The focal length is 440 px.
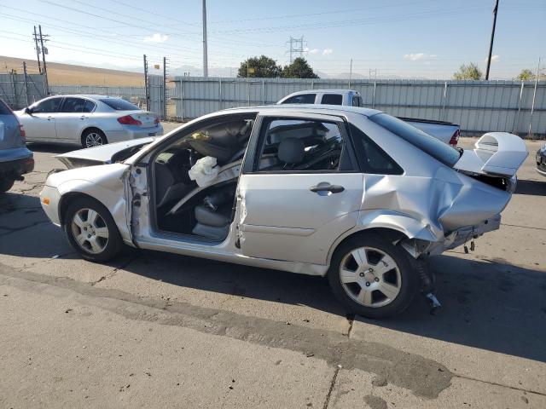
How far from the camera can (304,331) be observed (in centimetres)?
342

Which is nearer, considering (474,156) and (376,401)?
(376,401)

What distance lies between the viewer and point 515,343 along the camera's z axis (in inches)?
129

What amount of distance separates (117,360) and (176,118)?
864 inches

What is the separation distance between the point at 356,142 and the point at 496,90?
61.1ft

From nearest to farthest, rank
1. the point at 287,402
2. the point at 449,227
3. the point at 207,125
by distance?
the point at 287,402
the point at 449,227
the point at 207,125

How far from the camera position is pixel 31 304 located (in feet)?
12.5

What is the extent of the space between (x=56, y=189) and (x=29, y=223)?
181 cm

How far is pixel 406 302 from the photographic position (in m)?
3.41

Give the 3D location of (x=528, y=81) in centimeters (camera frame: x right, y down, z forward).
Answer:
(1087, -524, 1891)

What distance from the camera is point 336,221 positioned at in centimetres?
348

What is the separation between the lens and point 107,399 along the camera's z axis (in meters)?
2.66

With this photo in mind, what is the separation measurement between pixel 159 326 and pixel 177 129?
1.79 m

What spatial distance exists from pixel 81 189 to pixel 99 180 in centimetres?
24

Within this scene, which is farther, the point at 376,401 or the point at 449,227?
the point at 449,227

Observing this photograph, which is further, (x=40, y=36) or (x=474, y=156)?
(x=40, y=36)

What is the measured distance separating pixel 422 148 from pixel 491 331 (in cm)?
152

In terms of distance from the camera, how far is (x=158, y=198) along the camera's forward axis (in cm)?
458

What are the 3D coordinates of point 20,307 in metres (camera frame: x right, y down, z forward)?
(-2.13, 0.87, 3.75)

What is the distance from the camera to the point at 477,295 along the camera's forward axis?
13.3 feet

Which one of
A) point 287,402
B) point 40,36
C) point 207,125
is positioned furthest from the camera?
point 40,36

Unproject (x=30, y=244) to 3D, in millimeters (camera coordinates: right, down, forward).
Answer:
(-2876, 480, 5266)

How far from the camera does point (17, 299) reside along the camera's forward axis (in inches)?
153
